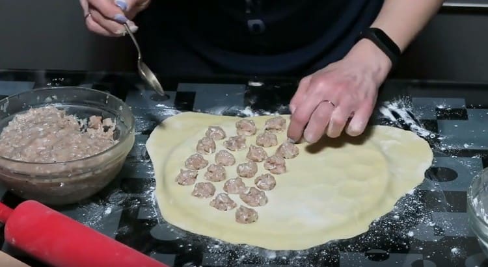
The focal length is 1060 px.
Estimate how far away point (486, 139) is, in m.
1.642
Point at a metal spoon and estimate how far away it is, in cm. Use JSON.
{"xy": [145, 68], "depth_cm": 169.3}
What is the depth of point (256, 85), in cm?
176.4
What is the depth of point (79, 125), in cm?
163.4
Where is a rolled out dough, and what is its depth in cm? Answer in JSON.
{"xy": [298, 192], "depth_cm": 154.4}
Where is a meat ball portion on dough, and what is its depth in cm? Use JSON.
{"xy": [254, 197], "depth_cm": 152.2}
